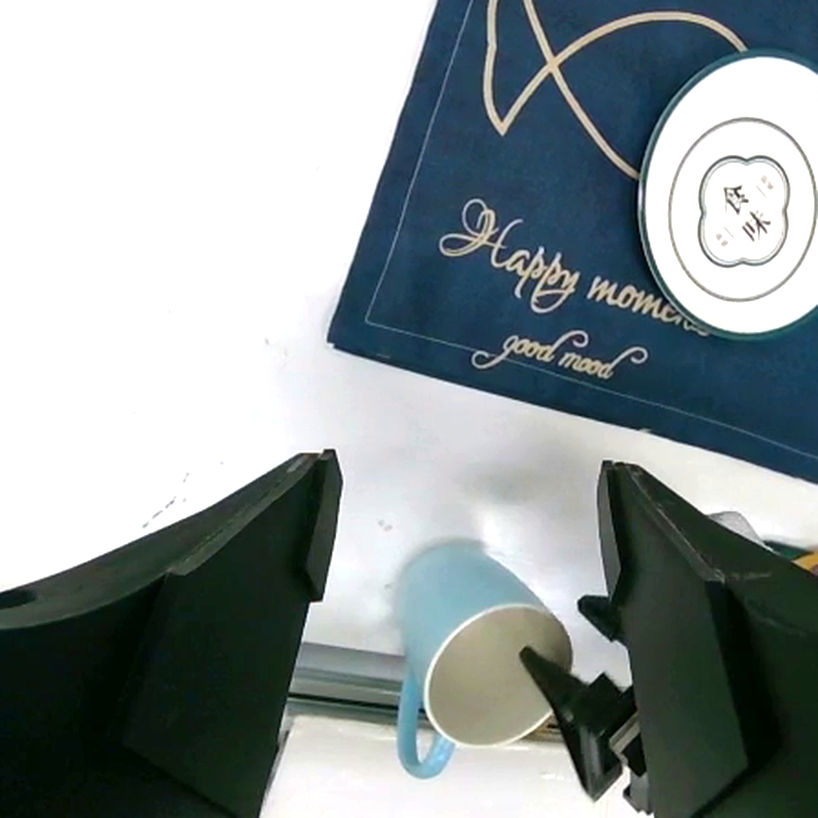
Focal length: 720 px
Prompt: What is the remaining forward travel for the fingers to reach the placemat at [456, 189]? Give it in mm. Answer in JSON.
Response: {"value_mm": 268}

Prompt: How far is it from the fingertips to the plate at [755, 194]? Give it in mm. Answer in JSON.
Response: {"value_mm": 394}

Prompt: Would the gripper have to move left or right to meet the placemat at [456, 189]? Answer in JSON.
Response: {"value": "left"}

